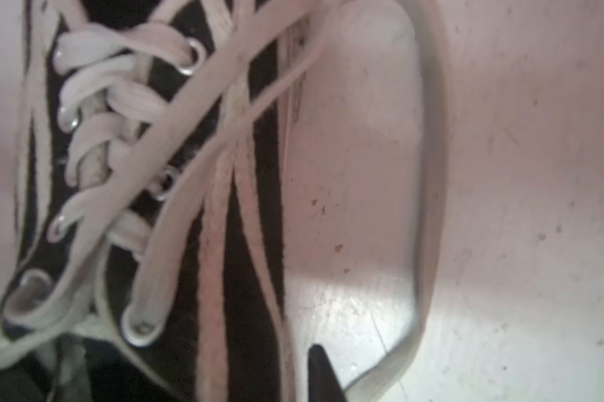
Question: So in this frame, is the white shoelace at (101, 214) off to the left or the right of the gripper?
A. left B. right
Answer: A

Question: Which vertical direction in the frame moves the gripper away from the white shoelace at (101, 214)?
A. down B. up
Answer: A

